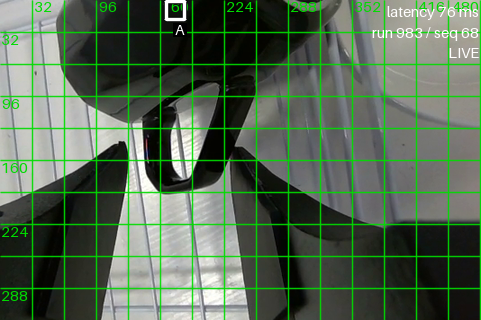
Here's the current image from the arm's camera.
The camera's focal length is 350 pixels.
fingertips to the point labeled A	2.6 in.
